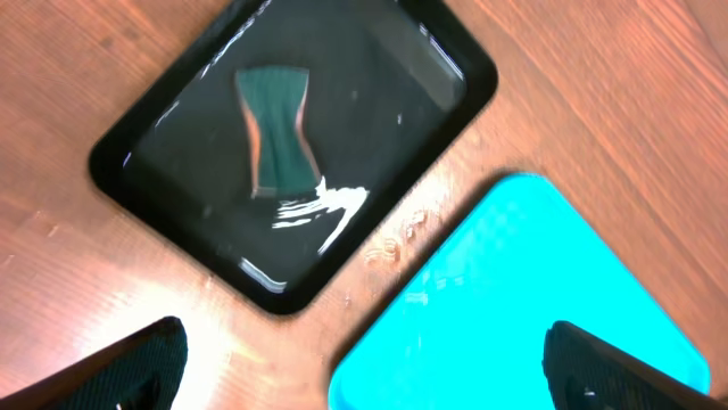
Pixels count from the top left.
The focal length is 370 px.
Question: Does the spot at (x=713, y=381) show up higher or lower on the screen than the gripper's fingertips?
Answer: In the picture, the spot at (x=713, y=381) appears lower than the gripper's fingertips.

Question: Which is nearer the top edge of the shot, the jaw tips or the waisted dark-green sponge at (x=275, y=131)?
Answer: The waisted dark-green sponge at (x=275, y=131) is closer to the top edge than the jaw tips.

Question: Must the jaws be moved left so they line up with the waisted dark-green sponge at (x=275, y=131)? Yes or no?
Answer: Yes

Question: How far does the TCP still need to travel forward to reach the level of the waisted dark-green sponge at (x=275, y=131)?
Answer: The waisted dark-green sponge at (x=275, y=131): 22.5 centimeters.

